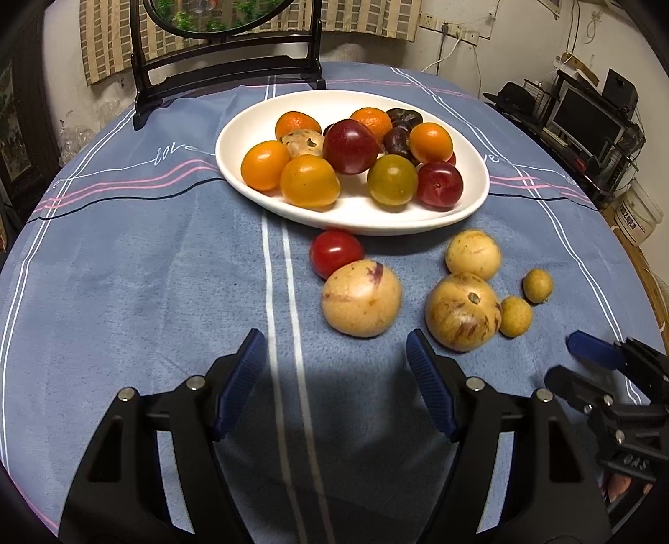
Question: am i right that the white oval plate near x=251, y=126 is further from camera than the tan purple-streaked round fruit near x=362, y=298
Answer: Yes.

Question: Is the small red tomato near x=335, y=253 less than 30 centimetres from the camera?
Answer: Yes.

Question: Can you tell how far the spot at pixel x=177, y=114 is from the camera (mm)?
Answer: 308 millimetres.

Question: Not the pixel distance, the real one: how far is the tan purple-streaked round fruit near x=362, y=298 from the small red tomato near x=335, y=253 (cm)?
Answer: 3.5 centimetres.

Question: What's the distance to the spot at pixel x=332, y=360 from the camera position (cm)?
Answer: 12.8 centimetres.

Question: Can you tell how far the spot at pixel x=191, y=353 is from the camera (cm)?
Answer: 11.9 centimetres.

